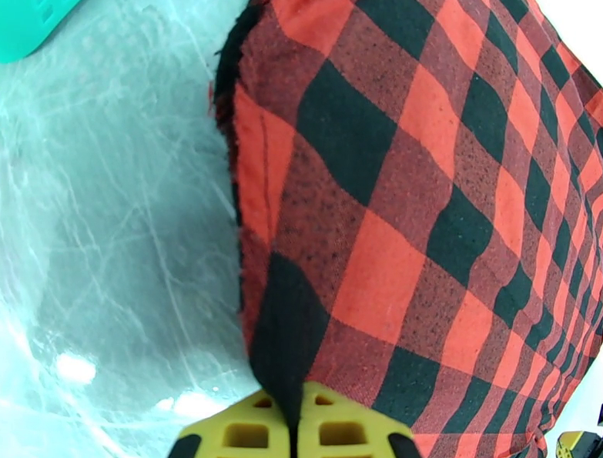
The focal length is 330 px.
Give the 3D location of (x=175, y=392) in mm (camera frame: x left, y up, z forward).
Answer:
(46, -59, 100)

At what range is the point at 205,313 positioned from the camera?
0.104 metres

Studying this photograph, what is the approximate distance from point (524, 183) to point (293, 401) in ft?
0.610

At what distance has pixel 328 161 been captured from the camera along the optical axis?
4.36 inches

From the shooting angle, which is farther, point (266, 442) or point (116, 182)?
point (116, 182)

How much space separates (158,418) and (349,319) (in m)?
0.083

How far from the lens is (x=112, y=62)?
0.280 feet

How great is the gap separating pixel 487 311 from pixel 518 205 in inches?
2.64

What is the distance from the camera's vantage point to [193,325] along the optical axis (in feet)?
0.335

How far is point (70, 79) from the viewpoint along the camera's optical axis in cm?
7.9

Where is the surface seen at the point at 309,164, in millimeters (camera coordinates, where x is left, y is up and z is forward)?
(-3, 22, 109)

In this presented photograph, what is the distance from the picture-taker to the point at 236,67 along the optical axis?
0.327 feet

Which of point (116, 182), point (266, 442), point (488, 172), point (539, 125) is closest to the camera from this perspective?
point (266, 442)

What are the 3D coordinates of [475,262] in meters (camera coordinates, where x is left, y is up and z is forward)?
(-0.087, -0.017, 0.144)

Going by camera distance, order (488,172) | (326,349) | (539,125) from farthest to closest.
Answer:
(539,125), (488,172), (326,349)

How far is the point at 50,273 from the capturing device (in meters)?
0.081

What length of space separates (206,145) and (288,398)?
3.18 inches

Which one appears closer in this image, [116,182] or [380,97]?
[116,182]

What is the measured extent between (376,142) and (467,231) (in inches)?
2.53

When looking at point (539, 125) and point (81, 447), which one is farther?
point (539, 125)

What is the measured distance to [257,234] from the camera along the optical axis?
0.348 ft

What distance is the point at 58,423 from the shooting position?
79 millimetres

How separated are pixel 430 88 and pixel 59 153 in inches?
5.92
